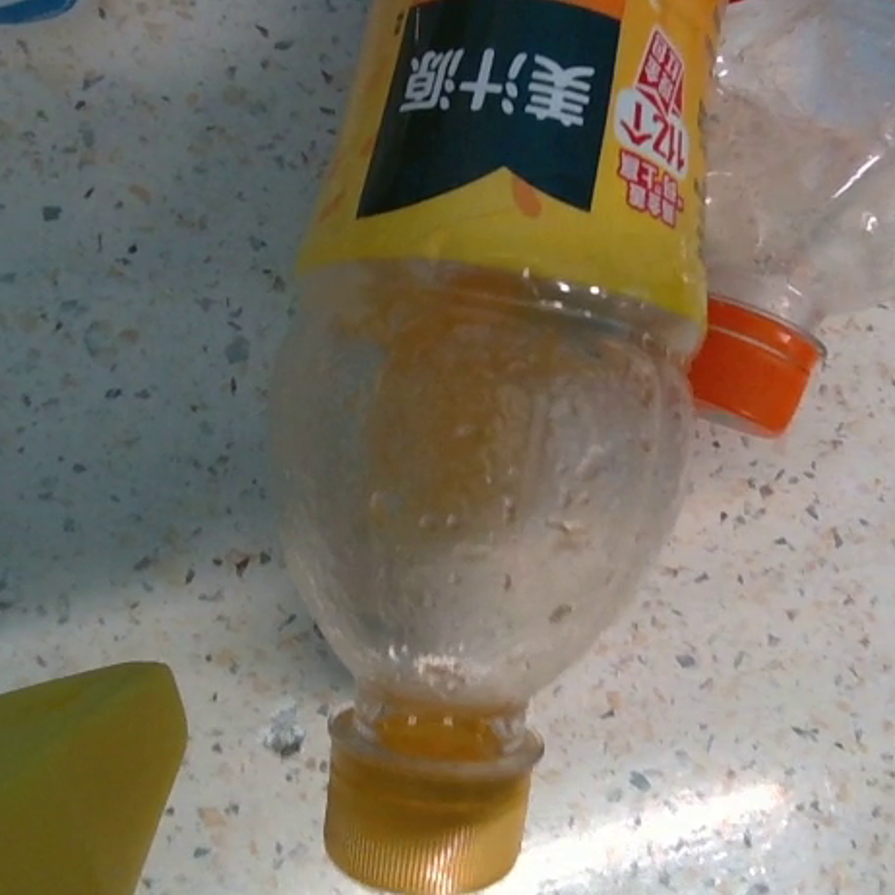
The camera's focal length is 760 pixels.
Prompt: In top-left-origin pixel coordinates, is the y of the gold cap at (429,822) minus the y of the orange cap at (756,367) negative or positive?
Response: positive

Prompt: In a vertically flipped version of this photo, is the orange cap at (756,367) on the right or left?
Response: right

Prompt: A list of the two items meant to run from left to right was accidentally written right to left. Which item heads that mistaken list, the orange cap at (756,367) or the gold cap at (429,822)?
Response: the orange cap

